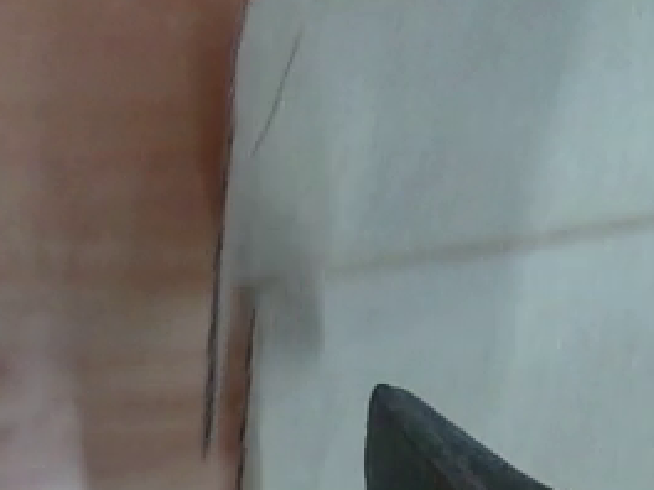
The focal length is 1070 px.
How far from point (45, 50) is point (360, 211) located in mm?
51

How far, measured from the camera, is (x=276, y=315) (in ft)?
0.52

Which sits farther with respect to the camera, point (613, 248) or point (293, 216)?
point (613, 248)

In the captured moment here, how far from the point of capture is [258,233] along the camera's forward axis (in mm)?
152

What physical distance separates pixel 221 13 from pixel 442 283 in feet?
0.18

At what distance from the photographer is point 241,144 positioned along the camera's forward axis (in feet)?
0.48

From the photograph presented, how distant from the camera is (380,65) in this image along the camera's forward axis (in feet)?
0.48

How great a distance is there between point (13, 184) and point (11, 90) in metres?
0.01

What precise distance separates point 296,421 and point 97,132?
0.06m

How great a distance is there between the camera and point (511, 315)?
0.572 ft

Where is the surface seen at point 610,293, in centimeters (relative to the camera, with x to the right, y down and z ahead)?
(4.4, 0.8, 17.9)

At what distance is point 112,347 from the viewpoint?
15.4cm

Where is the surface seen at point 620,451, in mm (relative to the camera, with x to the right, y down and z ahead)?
(51, 37, 197)

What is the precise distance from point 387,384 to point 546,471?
0.05 meters

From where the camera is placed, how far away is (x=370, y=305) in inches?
6.46

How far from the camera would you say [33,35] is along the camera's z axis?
0.425 ft

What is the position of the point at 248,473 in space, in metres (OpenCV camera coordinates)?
(-0.013, 0.037, 0.172)

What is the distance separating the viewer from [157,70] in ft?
0.45

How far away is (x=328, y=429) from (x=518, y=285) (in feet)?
0.12
